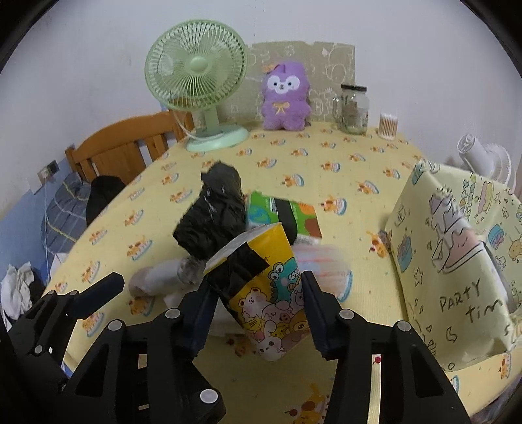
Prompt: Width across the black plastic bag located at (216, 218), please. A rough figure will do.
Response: ~5 cm

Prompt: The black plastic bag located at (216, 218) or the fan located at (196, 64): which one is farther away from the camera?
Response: the fan

